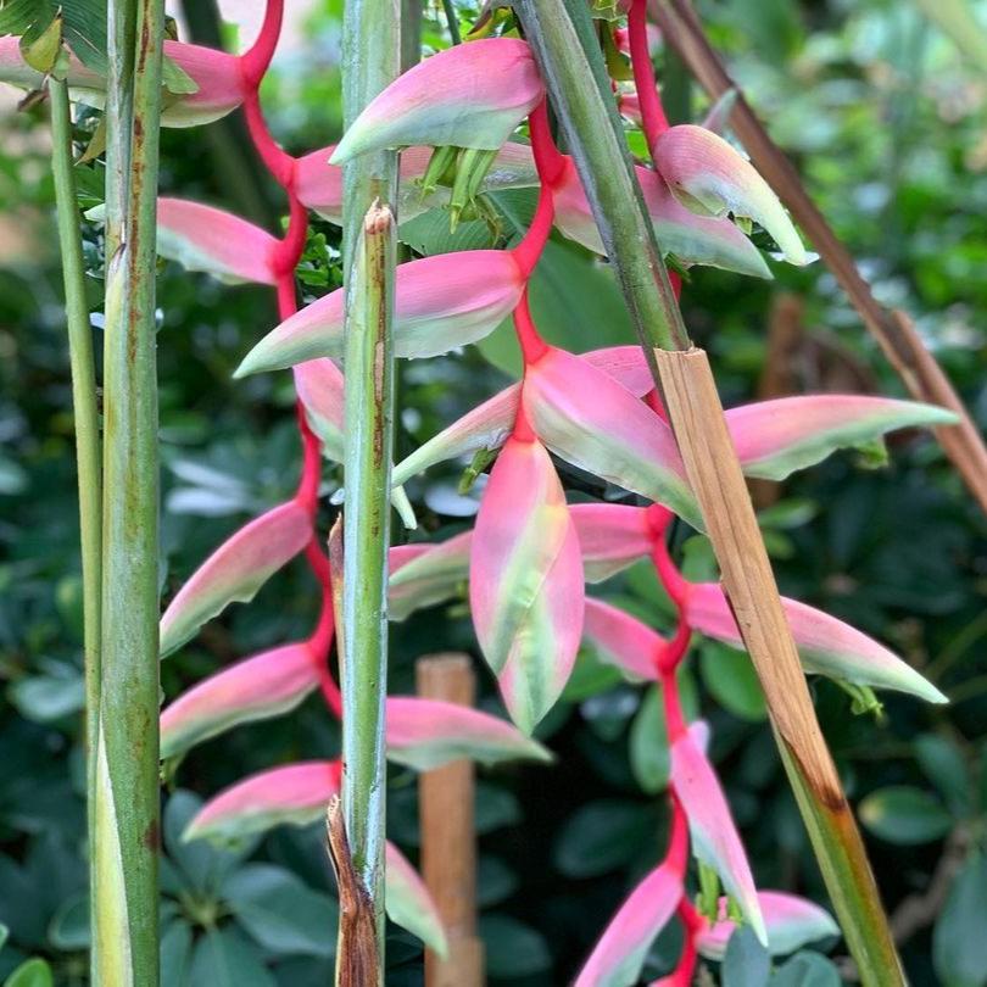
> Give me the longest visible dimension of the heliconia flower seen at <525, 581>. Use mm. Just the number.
138
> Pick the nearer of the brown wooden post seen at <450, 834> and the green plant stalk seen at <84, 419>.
green plant stalk
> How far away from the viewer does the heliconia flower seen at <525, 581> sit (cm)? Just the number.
87.5
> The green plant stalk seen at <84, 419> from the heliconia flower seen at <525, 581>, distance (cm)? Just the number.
23.3
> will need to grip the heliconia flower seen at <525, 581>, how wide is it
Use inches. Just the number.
2.1
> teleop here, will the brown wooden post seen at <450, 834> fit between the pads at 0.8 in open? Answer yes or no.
no
